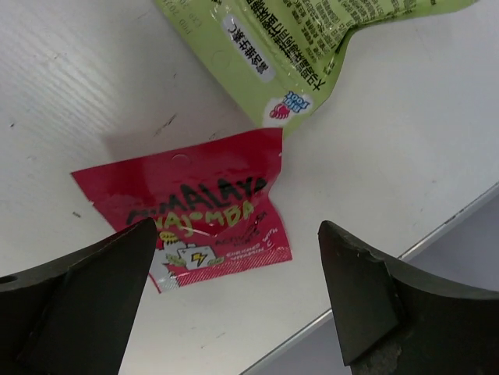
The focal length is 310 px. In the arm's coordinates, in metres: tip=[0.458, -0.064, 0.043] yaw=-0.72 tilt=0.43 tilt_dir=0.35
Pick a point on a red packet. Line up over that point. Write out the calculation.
Red packet: at (203, 191)
Where the gripper would land: (233, 213)
Offset right in the image ≈ -0.014 m
Offset up in the image ≈ 0.018 m
Image right, in the arm's axes = (cos(yaw), sin(yaw)) = (cos(-0.72), sin(-0.72)) = (0.752, -0.659)
Image up, in the arm's axes = (-sin(yaw), cos(yaw)) = (0.659, 0.752)
Move = offset right × image right + offset up × image up = -0.014 × (0.752, -0.659) + 0.018 × (0.659, 0.752) = (0.001, 0.023) m
Goal = tip + move = (0.458, -0.064) + (0.001, 0.023) = (0.459, -0.041) m
Distance to move = √(0.001² + 0.023²) = 0.023 m
Already lined up (within 0.02 m)? 0.023 ≥ 0.02, so no
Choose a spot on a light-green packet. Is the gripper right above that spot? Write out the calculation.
Light-green packet: at (274, 52)
Where the gripper would land: (233, 213)
Offset right in the image ≈ 0.020 m
Offset up in the image ≈ 0.076 m
Image right, in the arm's axes = (cos(yaw), sin(yaw)) = (cos(-0.72), sin(-0.72)) = (0.752, -0.659)
Image up, in the arm's axes = (-sin(yaw), cos(yaw)) = (0.659, 0.752)
Move = offset right × image right + offset up × image up = 0.020 × (0.752, -0.659) + 0.076 × (0.659, 0.752) = (0.065, 0.044) m
Goal = tip + move = (0.458, -0.064) + (0.065, 0.044) = (0.523, -0.020) m
Distance to move = √(0.065² + 0.044²) = 0.078 m
Lined up (within 0.02 m)? 0.078 ≥ 0.02, so no
